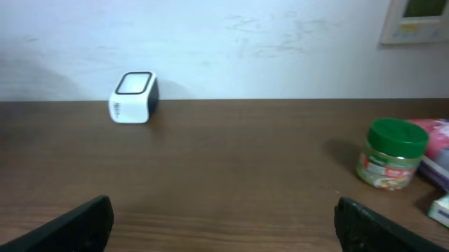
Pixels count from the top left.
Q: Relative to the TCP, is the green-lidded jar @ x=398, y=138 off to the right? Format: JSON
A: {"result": true}
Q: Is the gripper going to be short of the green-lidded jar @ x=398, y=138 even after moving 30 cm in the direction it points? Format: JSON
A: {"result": false}
